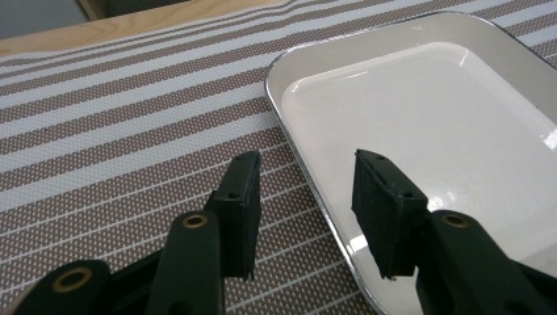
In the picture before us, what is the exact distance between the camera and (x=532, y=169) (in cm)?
13.8

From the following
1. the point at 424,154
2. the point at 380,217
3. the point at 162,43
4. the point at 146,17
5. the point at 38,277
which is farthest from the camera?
the point at 146,17

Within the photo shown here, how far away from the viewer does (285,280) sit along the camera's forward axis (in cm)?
11.5

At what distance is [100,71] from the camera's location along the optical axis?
0.591 feet

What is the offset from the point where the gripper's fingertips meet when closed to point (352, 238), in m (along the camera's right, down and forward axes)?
(0.022, 0.027, 0.008)

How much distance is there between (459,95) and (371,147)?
6.8cm

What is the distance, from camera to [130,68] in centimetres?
18.1

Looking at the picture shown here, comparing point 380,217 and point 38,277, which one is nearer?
point 380,217

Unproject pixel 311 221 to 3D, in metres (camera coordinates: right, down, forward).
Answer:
(0.015, 0.028, 0.127)

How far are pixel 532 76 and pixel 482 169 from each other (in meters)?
0.07

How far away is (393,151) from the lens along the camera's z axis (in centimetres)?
14.4

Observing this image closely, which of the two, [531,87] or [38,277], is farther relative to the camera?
[531,87]

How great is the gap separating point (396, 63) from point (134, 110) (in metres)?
0.16

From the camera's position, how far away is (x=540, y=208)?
0.418ft

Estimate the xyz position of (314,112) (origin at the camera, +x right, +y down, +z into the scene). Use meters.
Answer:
(0.019, -0.025, 0.158)

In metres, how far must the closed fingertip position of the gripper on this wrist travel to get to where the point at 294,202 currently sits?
0.02

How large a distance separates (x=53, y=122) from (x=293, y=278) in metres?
0.16

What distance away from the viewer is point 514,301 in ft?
0.15

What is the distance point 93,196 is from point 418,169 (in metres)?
0.16

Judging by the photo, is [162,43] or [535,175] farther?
[162,43]

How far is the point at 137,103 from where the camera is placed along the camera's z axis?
0.543 feet

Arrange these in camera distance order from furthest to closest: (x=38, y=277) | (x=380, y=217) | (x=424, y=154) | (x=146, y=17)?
(x=146, y=17) > (x=424, y=154) > (x=38, y=277) > (x=380, y=217)

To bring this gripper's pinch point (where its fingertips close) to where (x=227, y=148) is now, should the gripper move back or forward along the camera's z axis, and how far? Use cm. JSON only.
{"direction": "forward", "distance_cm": 3.5}

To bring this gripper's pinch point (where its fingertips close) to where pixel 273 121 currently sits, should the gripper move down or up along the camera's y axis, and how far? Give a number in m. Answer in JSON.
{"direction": "up", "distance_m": 0.027}

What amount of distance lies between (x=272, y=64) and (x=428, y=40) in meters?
0.11

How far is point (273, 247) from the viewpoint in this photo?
122mm

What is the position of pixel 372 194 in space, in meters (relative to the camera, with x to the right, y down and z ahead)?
(0.027, 0.011, 0.081)
